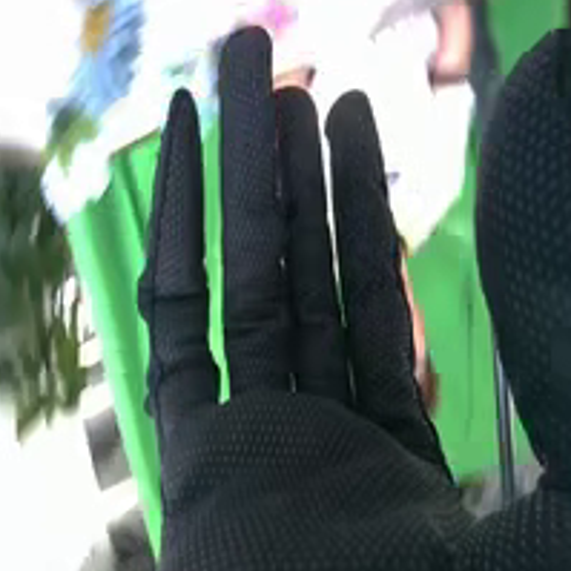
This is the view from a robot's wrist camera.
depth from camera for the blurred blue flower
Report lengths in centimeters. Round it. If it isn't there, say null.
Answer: 13 cm
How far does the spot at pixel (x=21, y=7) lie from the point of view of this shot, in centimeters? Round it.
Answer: 11 cm
